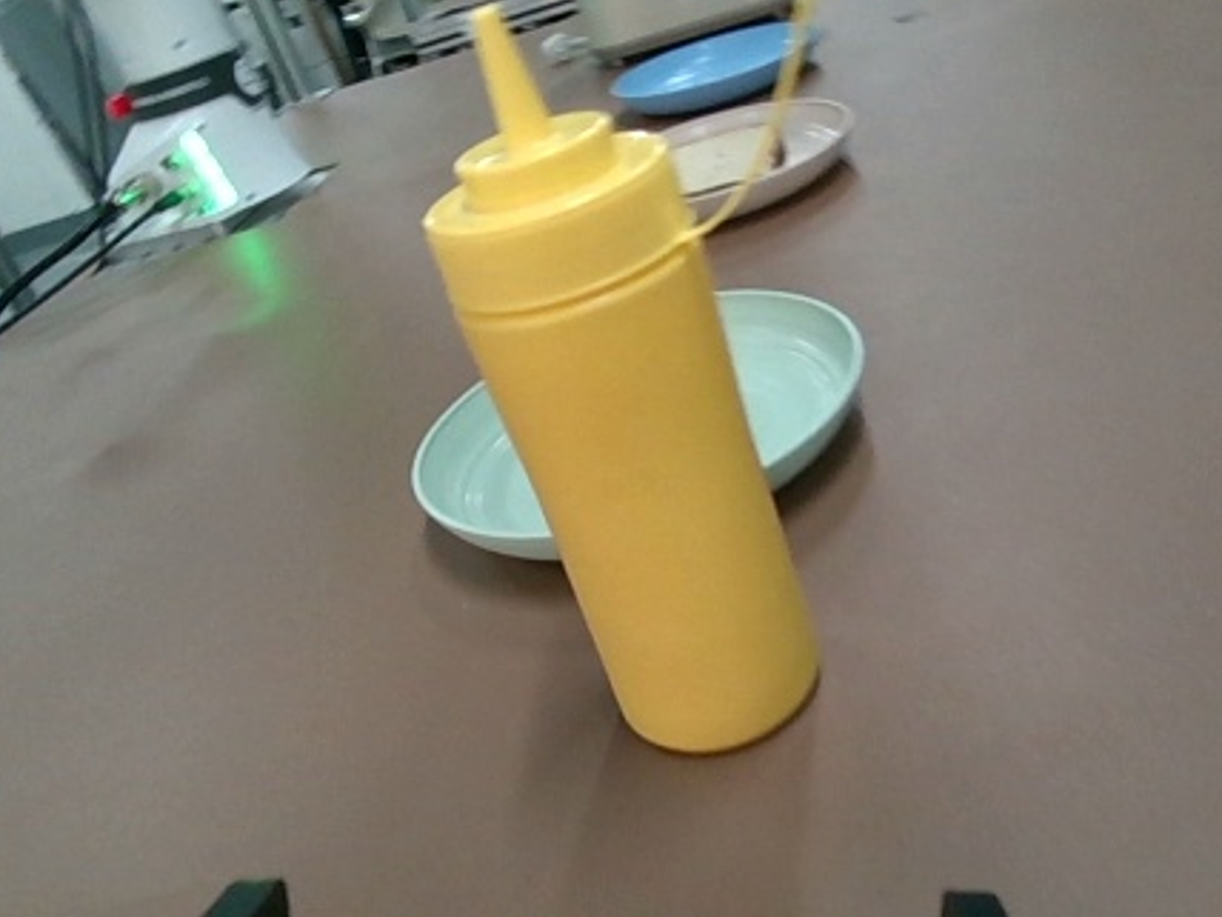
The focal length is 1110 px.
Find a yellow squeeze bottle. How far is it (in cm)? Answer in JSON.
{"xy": [566, 249], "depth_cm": 24.4}
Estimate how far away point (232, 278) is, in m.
0.946
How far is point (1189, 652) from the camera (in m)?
0.301
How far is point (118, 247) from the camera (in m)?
1.133
